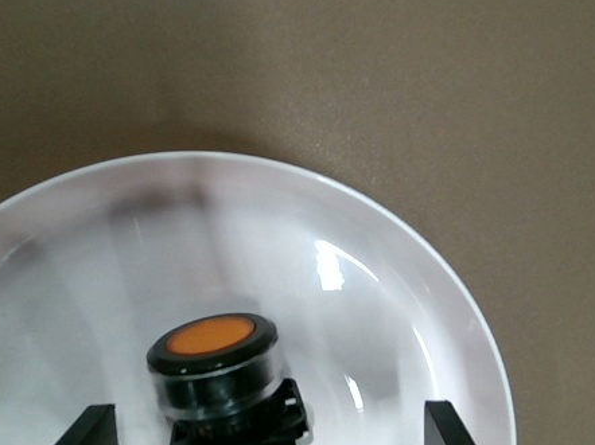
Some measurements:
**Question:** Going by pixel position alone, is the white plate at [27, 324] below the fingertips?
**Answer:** no

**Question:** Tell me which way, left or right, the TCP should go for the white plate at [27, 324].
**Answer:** left

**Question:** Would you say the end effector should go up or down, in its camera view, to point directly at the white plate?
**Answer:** up

